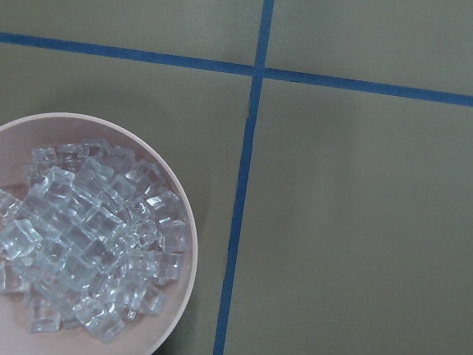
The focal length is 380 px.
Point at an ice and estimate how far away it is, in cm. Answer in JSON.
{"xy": [8, 281], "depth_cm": 32.7}
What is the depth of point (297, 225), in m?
0.372
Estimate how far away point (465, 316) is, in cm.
37.1
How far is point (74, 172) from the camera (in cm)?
32.3
